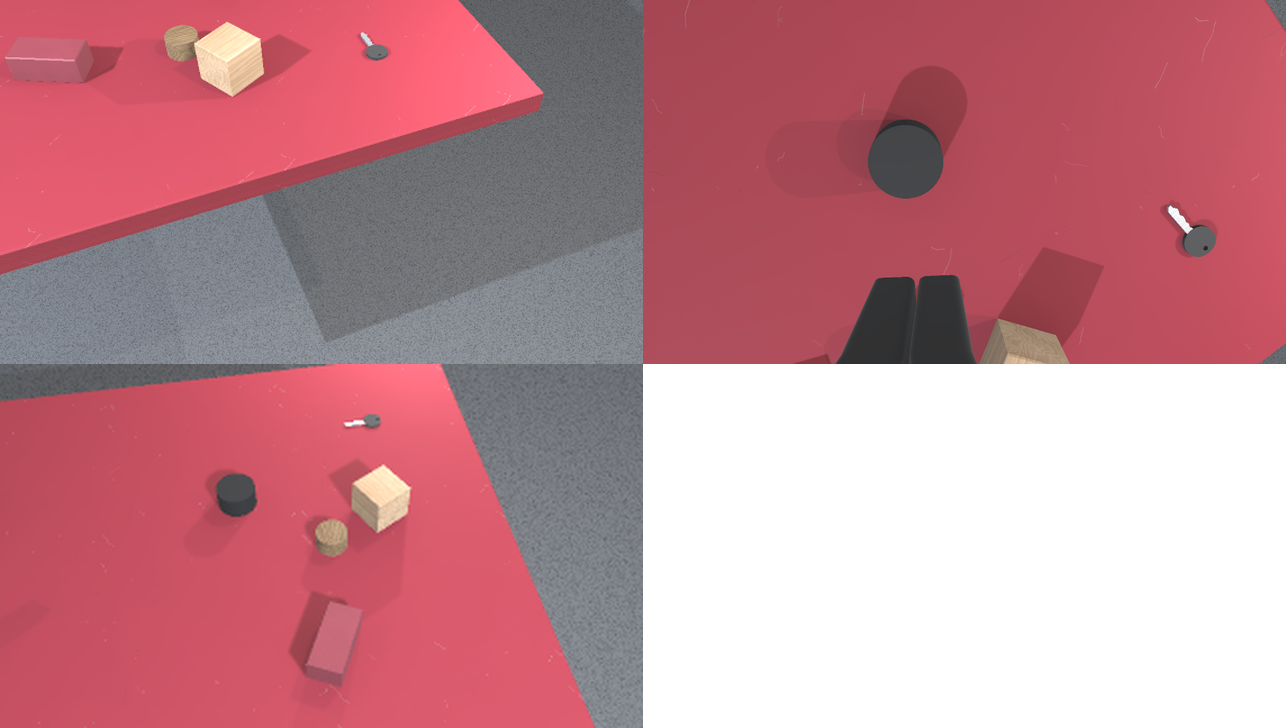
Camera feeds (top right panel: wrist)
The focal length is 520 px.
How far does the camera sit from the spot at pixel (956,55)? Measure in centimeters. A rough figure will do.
The spot at pixel (956,55) lies at roughly 36cm from the camera.
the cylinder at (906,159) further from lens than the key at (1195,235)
No
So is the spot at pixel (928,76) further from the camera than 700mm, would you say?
No
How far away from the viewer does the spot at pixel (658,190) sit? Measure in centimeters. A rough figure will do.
The spot at pixel (658,190) is at a depth of 37cm.
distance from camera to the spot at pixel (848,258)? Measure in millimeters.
The range from the camera to the spot at pixel (848,258) is 391mm.
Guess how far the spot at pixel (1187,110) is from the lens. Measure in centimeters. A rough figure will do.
The distance between the lens and the spot at pixel (1187,110) is 39cm.
